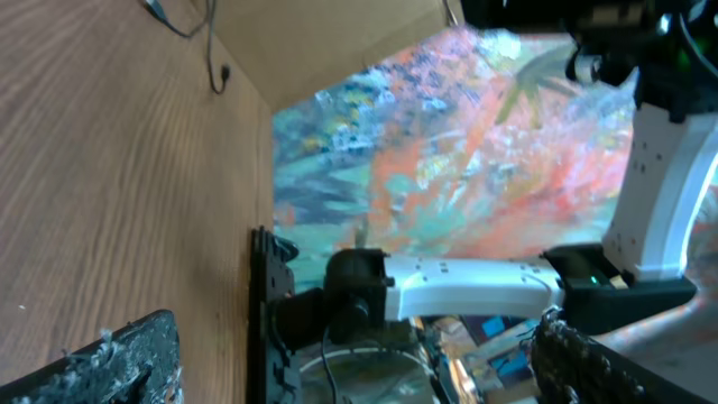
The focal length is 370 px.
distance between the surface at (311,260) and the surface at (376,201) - 37.7 cm
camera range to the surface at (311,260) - 138.1 cm
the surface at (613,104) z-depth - 106.3 cm
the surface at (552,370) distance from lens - 8.6 cm
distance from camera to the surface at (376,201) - 119.3 cm
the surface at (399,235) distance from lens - 135.1 cm
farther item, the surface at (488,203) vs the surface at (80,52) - the surface at (488,203)
